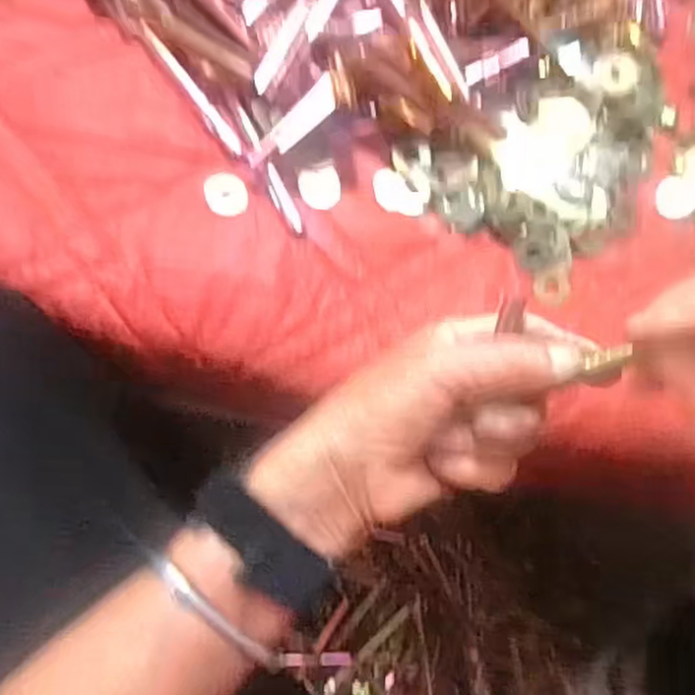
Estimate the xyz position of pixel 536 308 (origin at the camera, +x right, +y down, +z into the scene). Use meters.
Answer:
(0.106, -0.021, 0.408)

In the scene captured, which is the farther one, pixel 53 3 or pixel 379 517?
pixel 53 3

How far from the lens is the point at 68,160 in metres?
0.400

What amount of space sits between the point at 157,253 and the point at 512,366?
0.657 feet

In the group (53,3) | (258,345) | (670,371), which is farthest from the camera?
(53,3)

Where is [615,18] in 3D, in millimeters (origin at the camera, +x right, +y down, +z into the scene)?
(163, -198, 455)

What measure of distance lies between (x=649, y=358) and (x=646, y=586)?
51.2 centimetres

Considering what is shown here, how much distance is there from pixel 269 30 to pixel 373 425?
221 mm

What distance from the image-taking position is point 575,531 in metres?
0.692

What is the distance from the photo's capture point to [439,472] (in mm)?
311

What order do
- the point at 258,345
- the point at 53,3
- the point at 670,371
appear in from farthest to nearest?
the point at 53,3
the point at 258,345
the point at 670,371

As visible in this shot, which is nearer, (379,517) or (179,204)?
(379,517)

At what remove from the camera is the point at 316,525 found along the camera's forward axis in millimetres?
296

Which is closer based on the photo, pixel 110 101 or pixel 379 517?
pixel 379 517

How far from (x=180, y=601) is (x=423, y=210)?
0.250 m

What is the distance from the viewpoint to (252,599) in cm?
28.8

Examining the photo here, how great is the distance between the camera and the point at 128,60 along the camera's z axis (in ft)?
1.392

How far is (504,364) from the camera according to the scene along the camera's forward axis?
0.946 ft

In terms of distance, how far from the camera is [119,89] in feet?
1.372

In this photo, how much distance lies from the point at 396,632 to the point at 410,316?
366 mm

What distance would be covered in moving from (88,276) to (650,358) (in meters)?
0.272

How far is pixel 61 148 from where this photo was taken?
1.321 ft

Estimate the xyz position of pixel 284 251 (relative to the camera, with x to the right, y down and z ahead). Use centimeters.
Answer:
(-3.3, -5.0, 40.1)
